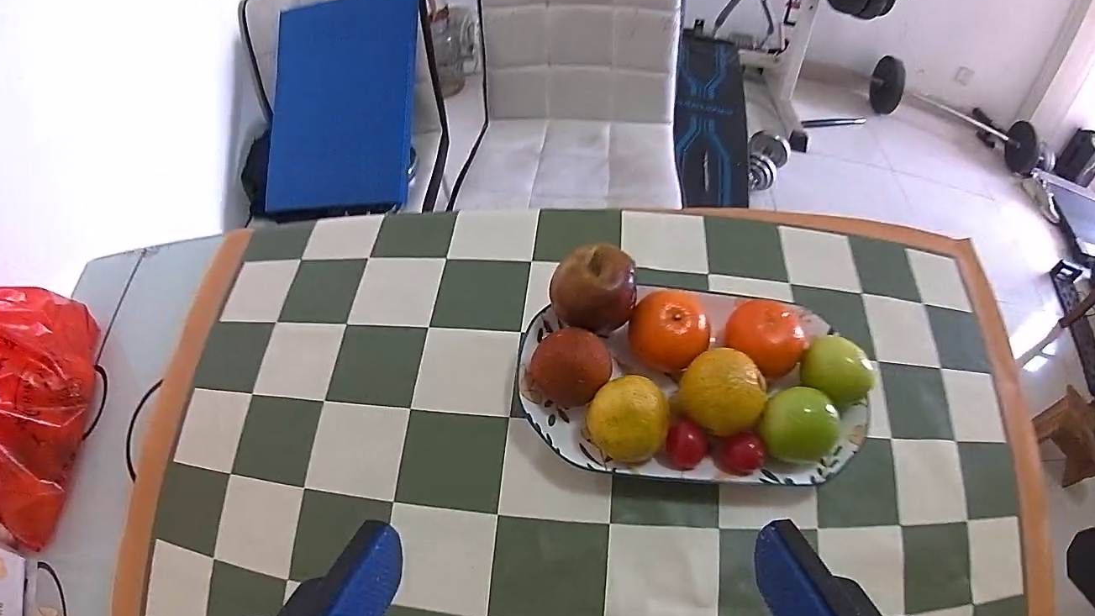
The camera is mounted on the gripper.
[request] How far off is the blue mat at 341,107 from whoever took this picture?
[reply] 79.7 centimetres
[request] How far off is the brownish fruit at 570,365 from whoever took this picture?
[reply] 35.2 centimetres
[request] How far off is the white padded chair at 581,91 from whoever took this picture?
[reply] 95.9 centimetres
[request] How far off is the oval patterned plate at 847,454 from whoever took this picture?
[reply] 35.2 centimetres
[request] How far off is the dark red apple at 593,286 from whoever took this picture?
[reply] 35.5 centimetres
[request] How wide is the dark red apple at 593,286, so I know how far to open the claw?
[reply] 6.2 centimetres
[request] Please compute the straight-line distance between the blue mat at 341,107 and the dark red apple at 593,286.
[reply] 77.5 centimetres
